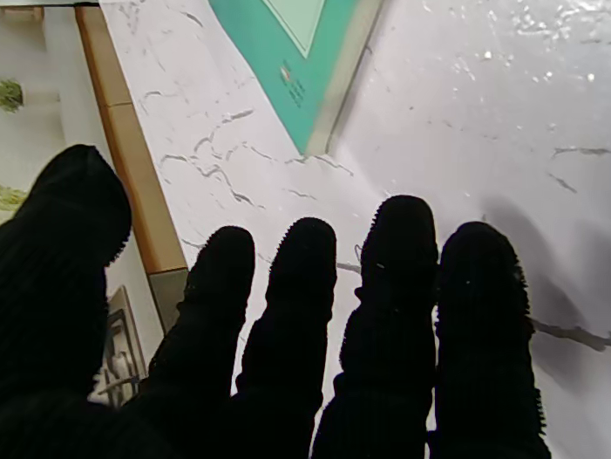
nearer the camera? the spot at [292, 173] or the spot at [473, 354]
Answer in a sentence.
The nearer to the camera, of the spot at [292, 173] and the spot at [473, 354], is the spot at [473, 354].
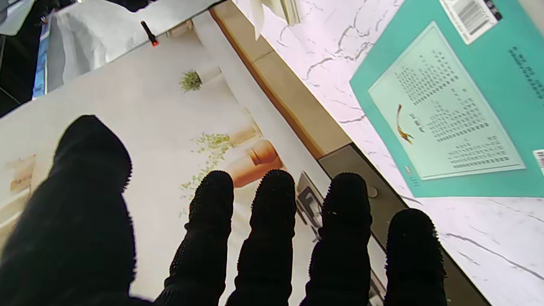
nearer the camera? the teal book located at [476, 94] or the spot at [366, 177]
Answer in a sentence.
The nearer to the camera, of the teal book located at [476, 94] and the spot at [366, 177], is the teal book located at [476, 94].
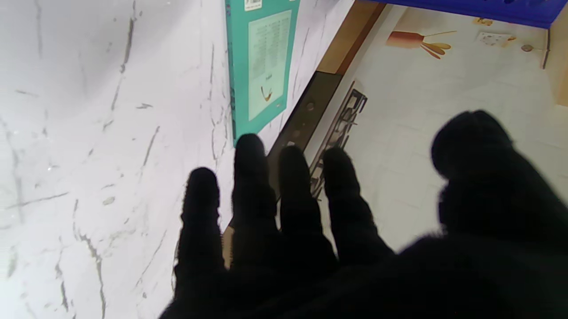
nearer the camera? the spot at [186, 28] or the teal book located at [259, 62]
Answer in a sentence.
The nearer to the camera, of the spot at [186, 28] and the teal book located at [259, 62], is the spot at [186, 28].
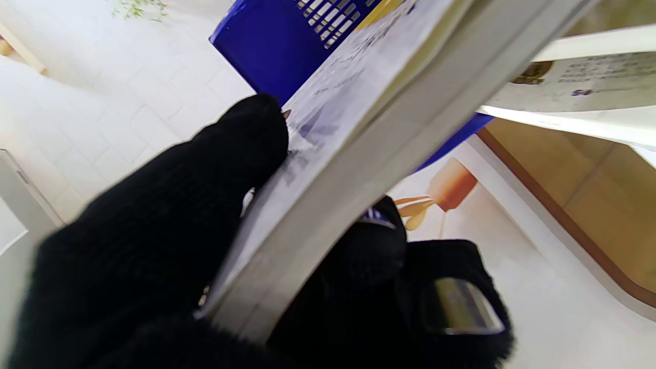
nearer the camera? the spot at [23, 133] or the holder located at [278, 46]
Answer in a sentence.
The nearer to the camera, of the spot at [23, 133] and the holder located at [278, 46], is the holder located at [278, 46].
